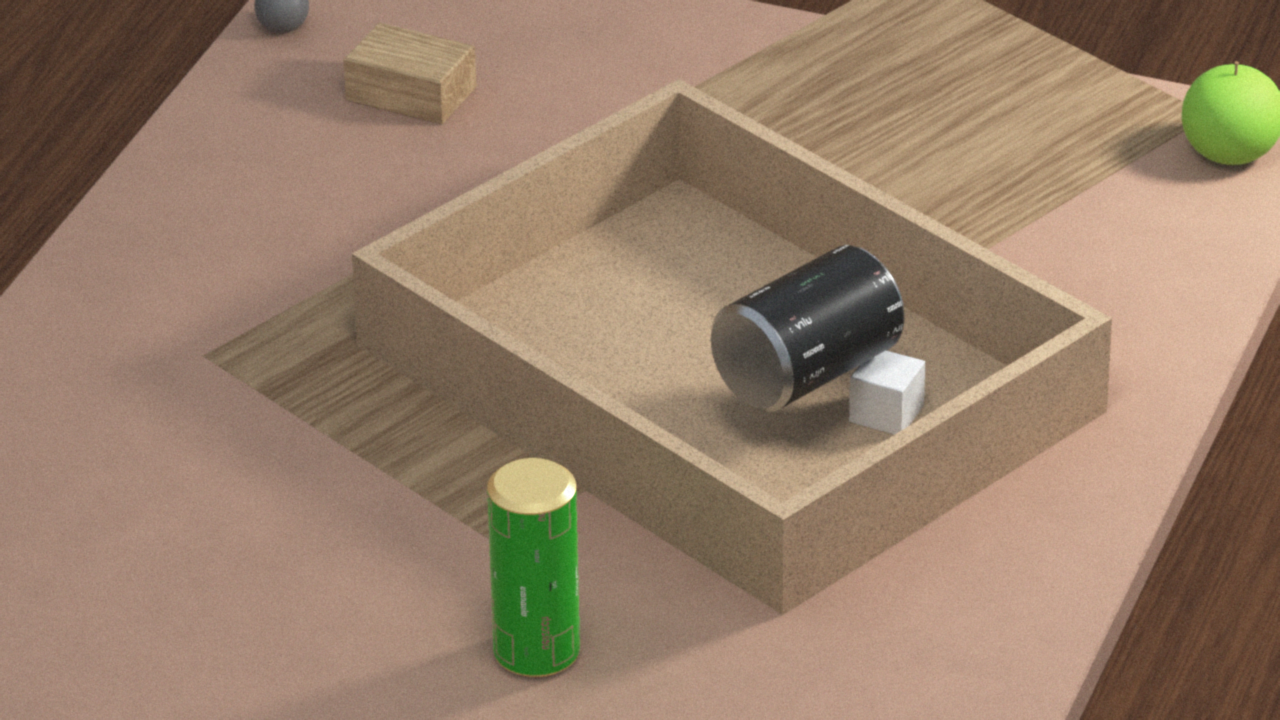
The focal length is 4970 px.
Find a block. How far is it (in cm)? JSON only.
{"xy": [410, 73], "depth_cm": 351.5}
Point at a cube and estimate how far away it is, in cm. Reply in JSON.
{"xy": [887, 392], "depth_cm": 320.4}
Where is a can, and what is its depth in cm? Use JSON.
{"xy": [534, 567], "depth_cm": 297.7}
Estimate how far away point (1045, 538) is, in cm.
313.7
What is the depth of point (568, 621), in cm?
301.3
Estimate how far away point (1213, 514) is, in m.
4.33
